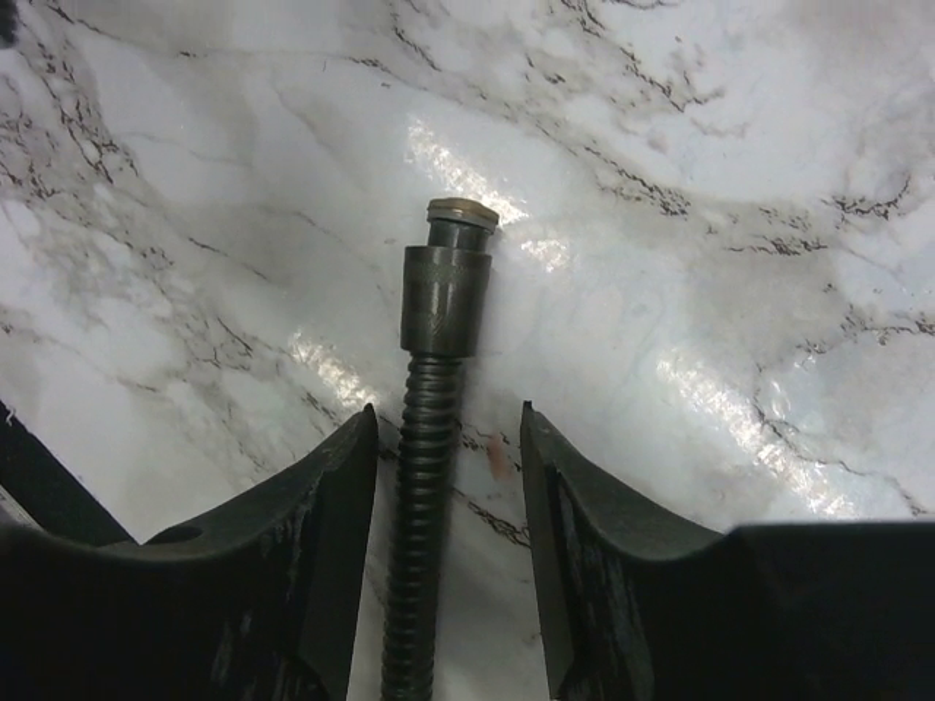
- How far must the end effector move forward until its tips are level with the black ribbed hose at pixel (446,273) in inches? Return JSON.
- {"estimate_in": 0.8}
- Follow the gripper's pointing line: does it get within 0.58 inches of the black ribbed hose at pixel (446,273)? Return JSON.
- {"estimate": false}
